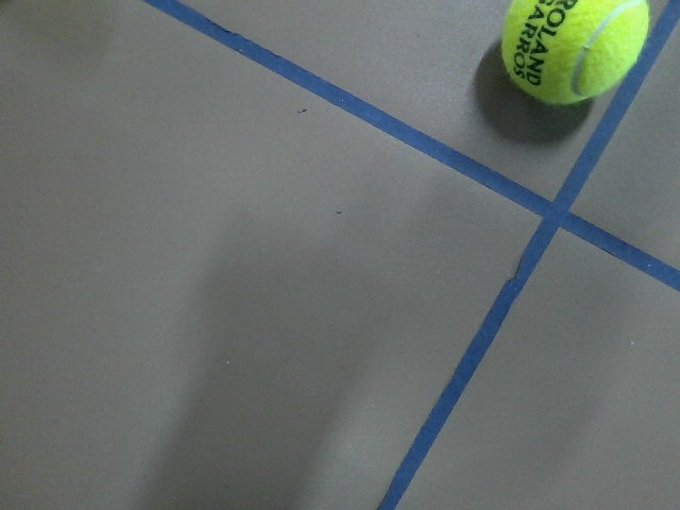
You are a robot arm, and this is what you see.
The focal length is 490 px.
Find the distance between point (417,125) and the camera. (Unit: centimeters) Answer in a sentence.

The camera sees point (417,125) at a depth of 29.0 centimeters.

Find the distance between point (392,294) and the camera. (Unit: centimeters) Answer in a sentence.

The camera sees point (392,294) at a depth of 28.9 centimeters.

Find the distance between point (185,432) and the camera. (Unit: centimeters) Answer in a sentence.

The camera sees point (185,432) at a depth of 29.7 centimeters.

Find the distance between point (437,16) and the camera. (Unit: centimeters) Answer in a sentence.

The camera sees point (437,16) at a depth of 29.0 centimeters.

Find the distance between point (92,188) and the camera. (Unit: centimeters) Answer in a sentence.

The camera sees point (92,188) at a depth of 30.5 centimeters.

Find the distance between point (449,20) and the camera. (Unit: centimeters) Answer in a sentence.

The camera sees point (449,20) at a depth of 29.0 centimeters.

